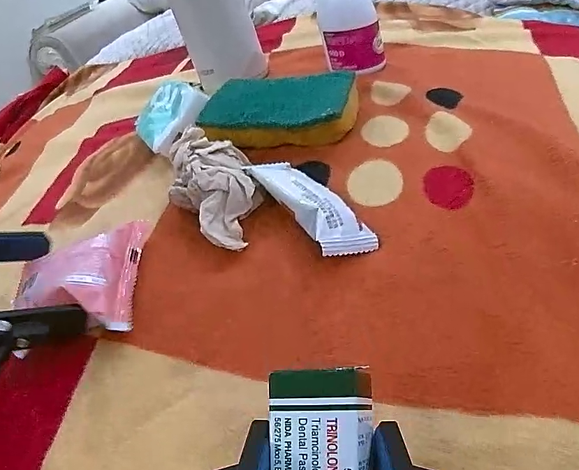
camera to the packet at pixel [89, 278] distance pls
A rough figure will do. 0.20 m
